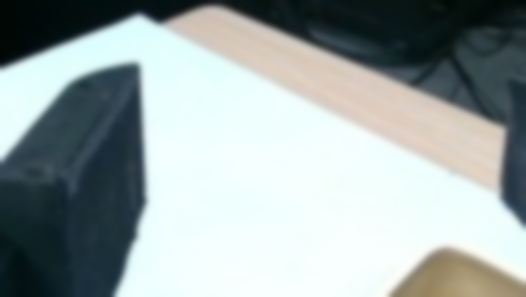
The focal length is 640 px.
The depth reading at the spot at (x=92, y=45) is 65.1 cm.
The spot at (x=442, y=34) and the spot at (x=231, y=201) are 148.2 cm apart.
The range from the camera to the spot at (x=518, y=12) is 201.8 cm.
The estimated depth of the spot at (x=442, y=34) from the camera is 178.9 cm.
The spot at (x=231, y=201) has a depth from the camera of 45.6 cm.
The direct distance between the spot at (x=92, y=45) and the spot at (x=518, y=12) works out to 172.8 cm.
